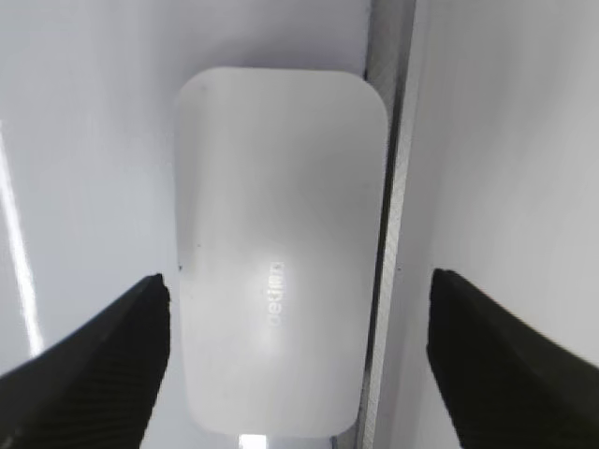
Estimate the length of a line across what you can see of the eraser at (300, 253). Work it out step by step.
Real span ≈ 6.3 cm
Opposite edges: (178, 250), (376, 255)
Apparent span = √((376 − 178)² + (255 − 250)²) = 198 px
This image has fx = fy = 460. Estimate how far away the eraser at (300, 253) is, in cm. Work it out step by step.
Depth = focal length × real span ÷ apparent span = 460 × 6.3 ÷ 198 = 14.6 cm
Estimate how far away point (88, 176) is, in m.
0.18
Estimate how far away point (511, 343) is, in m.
0.09
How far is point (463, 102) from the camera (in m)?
0.17
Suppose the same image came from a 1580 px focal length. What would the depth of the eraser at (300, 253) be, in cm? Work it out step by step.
Depth = focal length × real span ÷ apparent span = 1580 × 6.3 ÷ 198 = 50.3 cm
